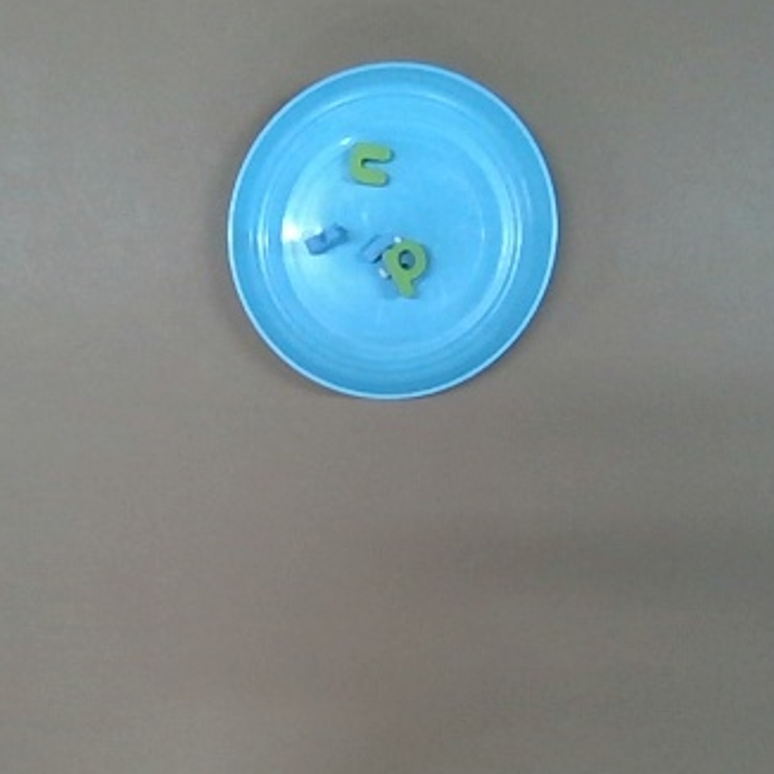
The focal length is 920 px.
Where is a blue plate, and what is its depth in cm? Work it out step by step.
Position in the image: (397, 150)
Edge pixels: (392, 62), (392, 397)
Size in pixels = 397 - 62 = 335 px
Actual size ~ 20.0 cm
Depth = focal length * actual size / size in pixels = 920 * 20.0 / 335 = 54.9 cm
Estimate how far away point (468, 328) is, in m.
0.579
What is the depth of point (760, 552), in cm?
61.0
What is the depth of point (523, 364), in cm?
59.4
